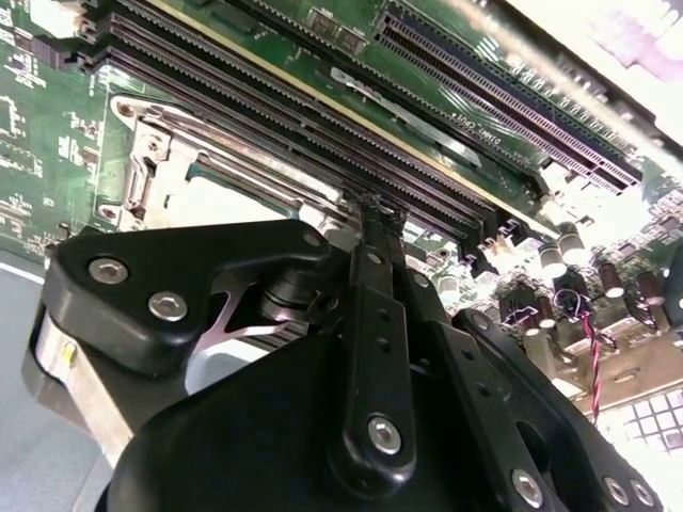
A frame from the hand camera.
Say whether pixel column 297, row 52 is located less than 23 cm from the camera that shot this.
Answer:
Yep
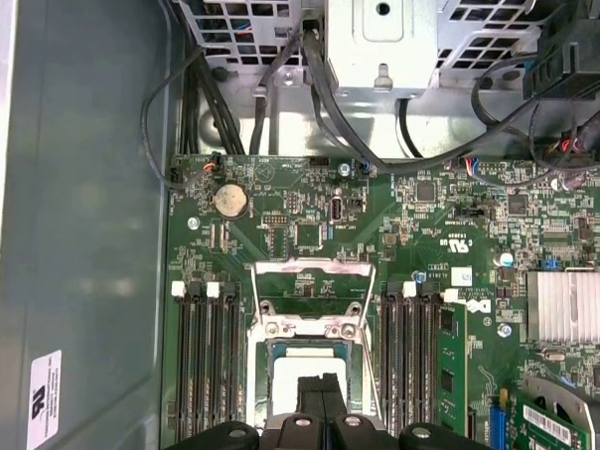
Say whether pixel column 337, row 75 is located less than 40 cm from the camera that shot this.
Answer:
Yep
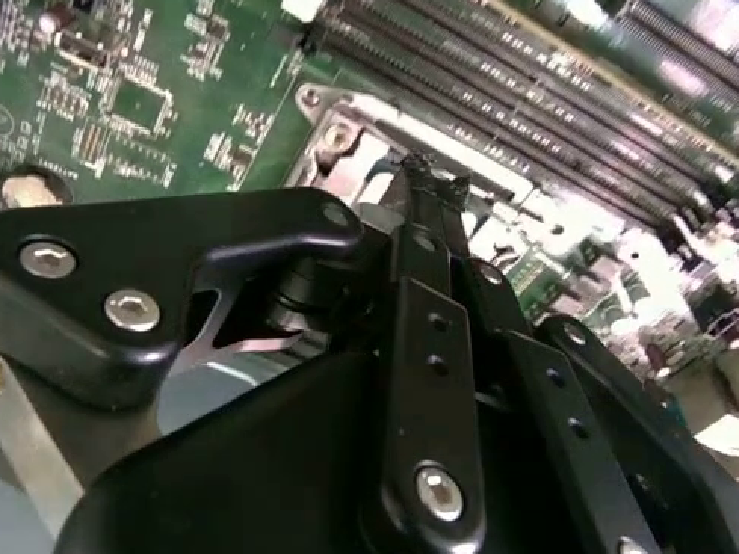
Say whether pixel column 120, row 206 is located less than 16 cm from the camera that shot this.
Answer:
Yep
